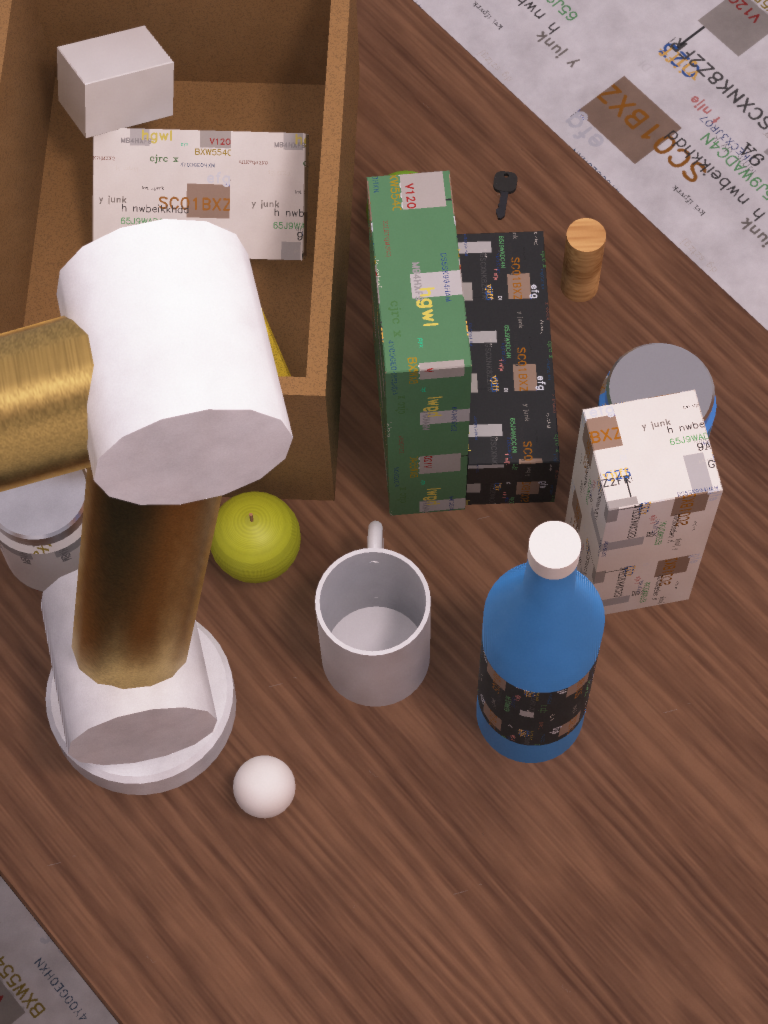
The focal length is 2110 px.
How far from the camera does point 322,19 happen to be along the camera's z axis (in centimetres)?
163.0

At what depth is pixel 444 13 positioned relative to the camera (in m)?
2.804

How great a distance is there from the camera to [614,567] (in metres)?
1.440

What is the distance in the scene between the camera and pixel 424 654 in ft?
4.794

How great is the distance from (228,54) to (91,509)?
62.3cm

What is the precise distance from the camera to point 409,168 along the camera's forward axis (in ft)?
5.507

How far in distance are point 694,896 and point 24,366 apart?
651 millimetres

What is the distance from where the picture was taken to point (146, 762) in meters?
1.446

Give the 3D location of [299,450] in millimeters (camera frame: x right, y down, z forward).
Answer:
(-59, -43, 1486)

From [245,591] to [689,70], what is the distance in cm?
146.9

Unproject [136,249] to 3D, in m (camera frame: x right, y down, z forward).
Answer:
(-0.121, -0.128, 1.033)

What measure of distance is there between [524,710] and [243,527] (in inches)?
9.87

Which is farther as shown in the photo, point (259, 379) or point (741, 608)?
point (741, 608)

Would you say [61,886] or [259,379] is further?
[61,886]

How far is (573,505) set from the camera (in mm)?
1489

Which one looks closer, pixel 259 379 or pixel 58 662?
pixel 259 379

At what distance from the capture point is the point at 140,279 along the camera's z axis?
1.026m
